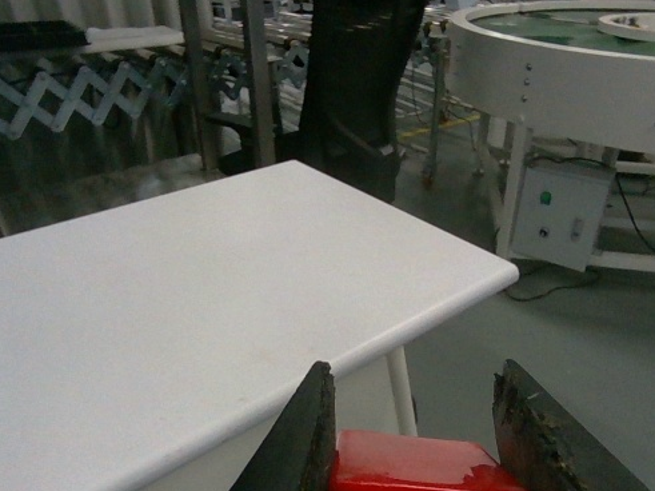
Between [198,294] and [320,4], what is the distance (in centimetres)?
89.9

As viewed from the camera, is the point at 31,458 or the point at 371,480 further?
the point at 31,458

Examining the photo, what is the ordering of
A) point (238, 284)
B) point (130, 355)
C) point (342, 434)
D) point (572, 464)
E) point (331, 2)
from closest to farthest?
point (572, 464)
point (342, 434)
point (130, 355)
point (238, 284)
point (331, 2)

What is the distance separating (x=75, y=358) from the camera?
52.1cm

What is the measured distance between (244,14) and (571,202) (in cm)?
111.4

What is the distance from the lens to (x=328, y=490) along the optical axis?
7.5 centimetres

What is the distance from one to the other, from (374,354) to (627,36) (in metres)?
1.884

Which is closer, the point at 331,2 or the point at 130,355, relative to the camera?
the point at 130,355

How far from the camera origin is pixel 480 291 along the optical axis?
0.604 meters

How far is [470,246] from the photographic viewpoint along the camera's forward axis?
67.9 cm

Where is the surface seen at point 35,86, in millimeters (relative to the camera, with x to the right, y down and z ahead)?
(-815, -444, 1577)

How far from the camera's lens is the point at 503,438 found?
0.310ft

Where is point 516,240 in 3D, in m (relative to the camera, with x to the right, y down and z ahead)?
(0.653, -0.015, 1.817)

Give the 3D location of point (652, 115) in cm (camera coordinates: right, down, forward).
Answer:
(85.8, -34.4, 138.0)

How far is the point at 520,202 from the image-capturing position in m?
1.750

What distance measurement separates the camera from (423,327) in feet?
1.819

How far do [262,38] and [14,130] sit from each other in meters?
0.826

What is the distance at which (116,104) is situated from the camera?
1.721 m

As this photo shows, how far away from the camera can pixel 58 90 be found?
161.4cm

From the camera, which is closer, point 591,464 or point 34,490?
point 591,464

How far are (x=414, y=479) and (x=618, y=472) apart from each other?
2.8 centimetres

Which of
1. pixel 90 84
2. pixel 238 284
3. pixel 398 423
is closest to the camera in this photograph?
pixel 238 284

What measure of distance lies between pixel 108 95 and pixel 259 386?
147.7 centimetres
